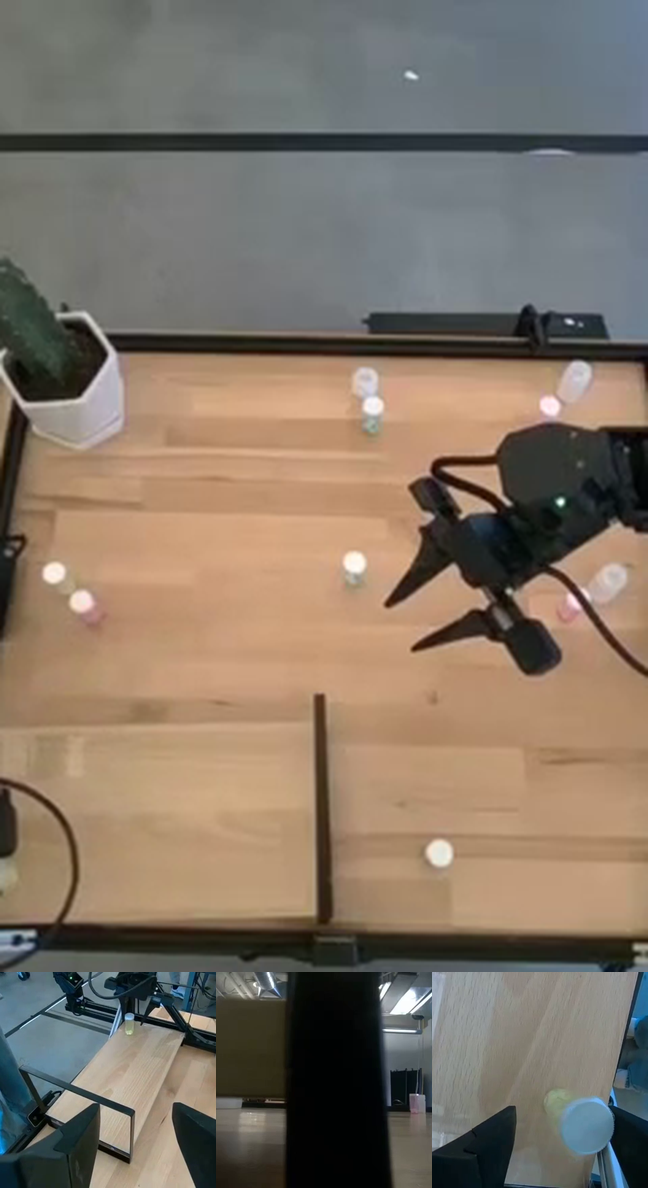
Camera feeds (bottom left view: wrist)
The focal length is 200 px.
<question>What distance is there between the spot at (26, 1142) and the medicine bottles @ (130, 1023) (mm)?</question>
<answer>About 406 mm, straight-line.</answer>
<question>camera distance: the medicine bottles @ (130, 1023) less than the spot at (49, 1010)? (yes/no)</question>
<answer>yes</answer>
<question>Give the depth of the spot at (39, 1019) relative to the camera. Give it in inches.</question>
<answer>The spot at (39, 1019) sits about 97.2 in away.</answer>
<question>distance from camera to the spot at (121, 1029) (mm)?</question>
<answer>Roughly 608 mm from the viewpoint.</answer>
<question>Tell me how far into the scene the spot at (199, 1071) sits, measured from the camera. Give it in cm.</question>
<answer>Roughly 52.4 cm from the viewpoint.</answer>
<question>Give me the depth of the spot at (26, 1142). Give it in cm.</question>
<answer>Approximately 43.0 cm.</answer>
